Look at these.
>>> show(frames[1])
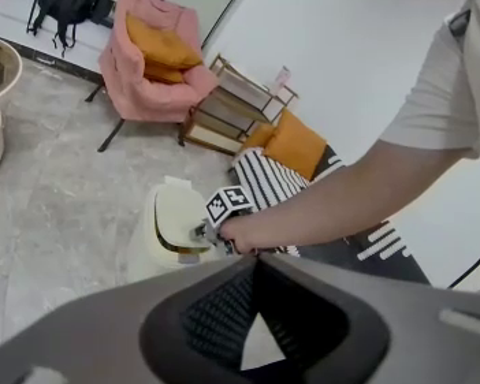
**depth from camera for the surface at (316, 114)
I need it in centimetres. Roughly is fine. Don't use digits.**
One hundred seventy-seven centimetres.

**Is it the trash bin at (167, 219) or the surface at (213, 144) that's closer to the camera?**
The trash bin at (167, 219).

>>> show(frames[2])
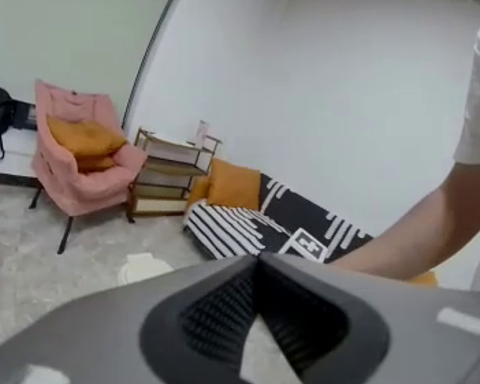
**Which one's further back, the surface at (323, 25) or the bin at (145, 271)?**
The surface at (323, 25).

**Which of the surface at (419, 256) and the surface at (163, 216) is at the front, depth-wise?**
The surface at (419, 256).

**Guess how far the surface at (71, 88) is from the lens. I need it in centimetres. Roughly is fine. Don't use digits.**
One hundred thirty centimetres.

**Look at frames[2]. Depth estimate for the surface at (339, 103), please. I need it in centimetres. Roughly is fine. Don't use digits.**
One hundred forty-six centimetres.

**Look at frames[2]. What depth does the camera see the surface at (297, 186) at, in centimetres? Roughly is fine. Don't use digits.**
One hundred seventy-three centimetres.

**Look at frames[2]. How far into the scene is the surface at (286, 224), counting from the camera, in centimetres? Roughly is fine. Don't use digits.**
One hundred sixty-seven centimetres.

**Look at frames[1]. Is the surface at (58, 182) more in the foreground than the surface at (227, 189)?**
No.

